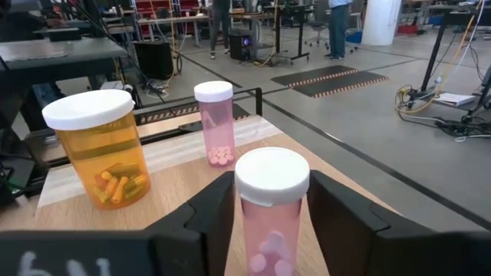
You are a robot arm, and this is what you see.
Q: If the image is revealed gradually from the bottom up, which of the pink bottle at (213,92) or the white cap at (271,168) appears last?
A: the pink bottle
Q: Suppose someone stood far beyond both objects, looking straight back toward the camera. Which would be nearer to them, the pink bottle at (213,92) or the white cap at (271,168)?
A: the pink bottle
